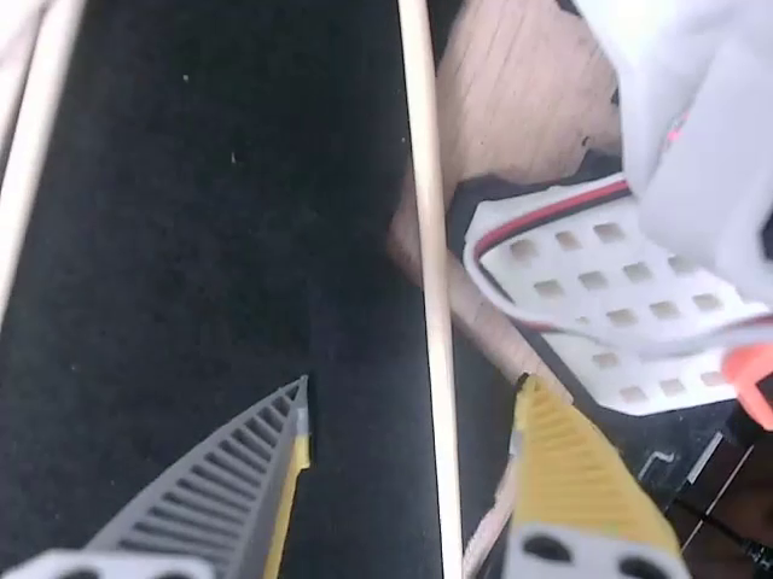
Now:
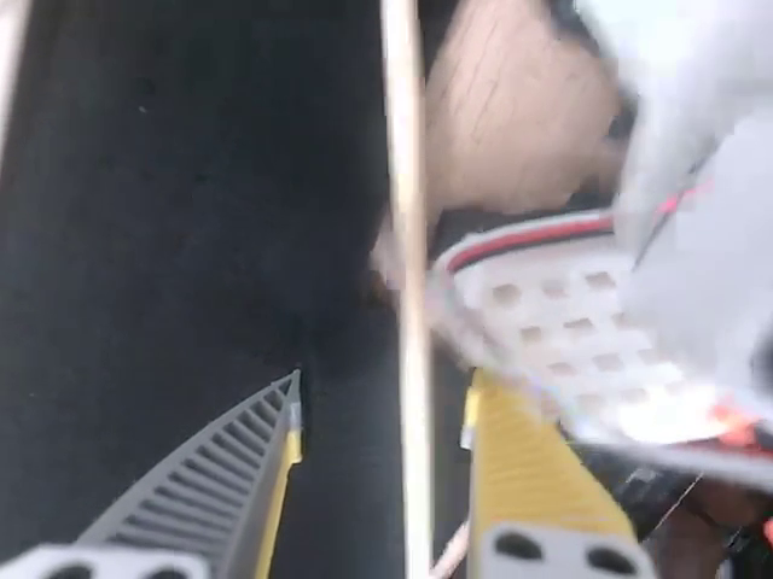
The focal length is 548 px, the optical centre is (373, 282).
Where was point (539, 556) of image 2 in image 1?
moved
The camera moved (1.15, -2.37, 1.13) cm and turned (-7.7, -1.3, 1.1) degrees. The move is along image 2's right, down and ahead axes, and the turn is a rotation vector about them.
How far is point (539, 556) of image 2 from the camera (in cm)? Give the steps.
Same point in image 1: it moved, so can't triangulate
Depth: about 7.3 cm
